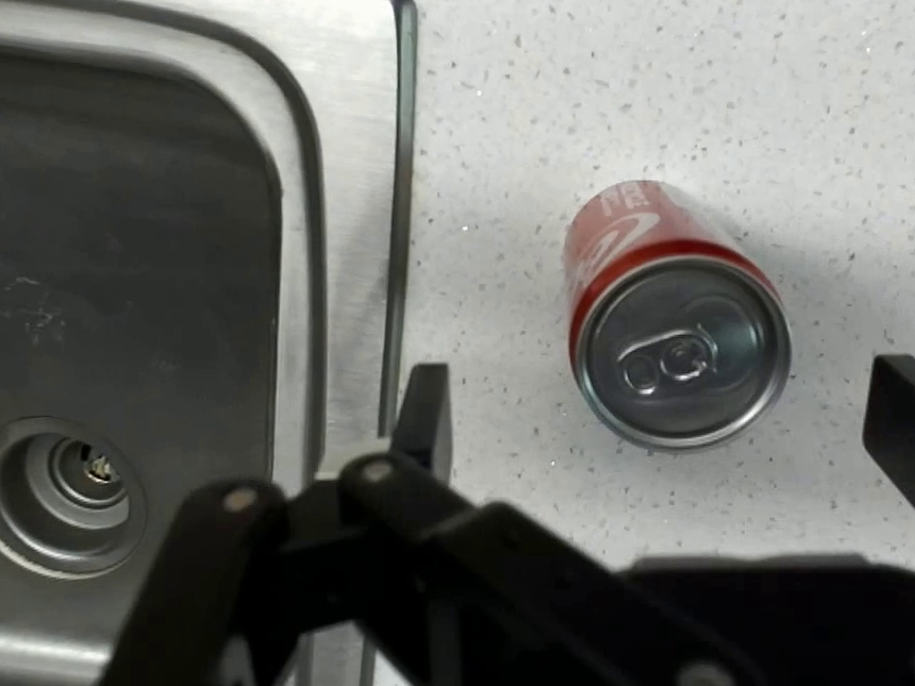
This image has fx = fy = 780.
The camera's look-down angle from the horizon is 67 deg.
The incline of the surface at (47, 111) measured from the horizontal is 7 deg.
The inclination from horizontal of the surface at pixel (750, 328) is 2 deg.
